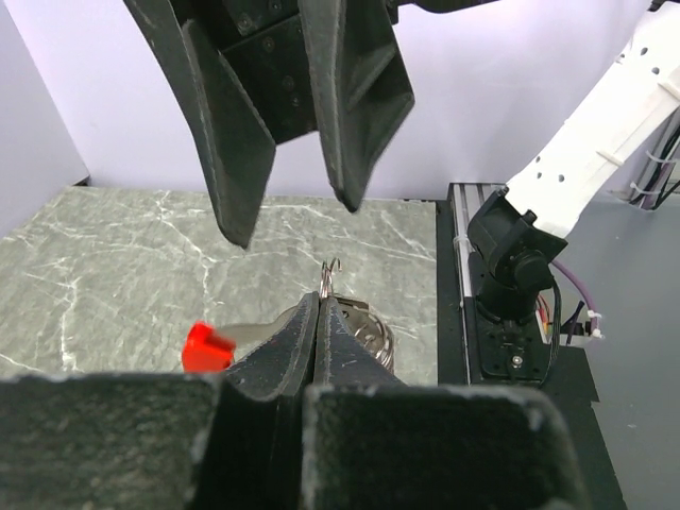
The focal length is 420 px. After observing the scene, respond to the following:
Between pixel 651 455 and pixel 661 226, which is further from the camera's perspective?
pixel 661 226

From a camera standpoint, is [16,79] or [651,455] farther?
[16,79]

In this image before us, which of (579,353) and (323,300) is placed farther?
(579,353)

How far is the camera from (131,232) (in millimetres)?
676

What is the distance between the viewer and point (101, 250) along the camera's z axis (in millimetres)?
646

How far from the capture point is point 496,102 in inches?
25.00

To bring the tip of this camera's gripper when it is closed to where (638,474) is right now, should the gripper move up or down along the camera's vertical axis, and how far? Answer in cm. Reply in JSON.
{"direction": "down", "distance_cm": 17.2}

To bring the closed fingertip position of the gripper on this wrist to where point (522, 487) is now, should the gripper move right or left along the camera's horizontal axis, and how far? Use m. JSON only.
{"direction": "right", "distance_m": 0.019}

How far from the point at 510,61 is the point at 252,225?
1.916 feet

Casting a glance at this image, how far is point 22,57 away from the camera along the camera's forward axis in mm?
681

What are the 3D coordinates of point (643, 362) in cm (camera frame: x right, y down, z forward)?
(32.7, 11.3, 44.1)

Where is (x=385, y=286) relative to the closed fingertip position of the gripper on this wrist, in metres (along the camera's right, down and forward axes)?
(0.068, 0.020, 0.405)

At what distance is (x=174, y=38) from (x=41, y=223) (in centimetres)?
71.6

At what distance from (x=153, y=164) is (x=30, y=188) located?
0.686 ft

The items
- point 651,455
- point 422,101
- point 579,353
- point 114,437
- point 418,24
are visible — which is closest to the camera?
point 114,437

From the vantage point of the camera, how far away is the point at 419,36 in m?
0.591

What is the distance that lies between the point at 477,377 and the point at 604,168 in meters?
0.237

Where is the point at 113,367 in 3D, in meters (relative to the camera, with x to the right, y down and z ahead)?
(-0.261, 0.127, 0.478)

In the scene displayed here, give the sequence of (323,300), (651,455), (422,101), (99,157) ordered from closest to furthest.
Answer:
(323,300)
(651,455)
(422,101)
(99,157)

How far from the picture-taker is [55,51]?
682 millimetres

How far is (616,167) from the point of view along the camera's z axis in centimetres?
36.2

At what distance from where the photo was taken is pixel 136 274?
1.963 feet

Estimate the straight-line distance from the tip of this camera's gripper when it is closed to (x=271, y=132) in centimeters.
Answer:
9.6

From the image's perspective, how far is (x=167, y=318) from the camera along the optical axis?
0.531 meters

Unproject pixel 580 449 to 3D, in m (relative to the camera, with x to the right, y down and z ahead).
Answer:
(0.221, 0.176, 0.376)

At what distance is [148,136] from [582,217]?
758 mm

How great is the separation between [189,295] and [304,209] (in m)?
0.240
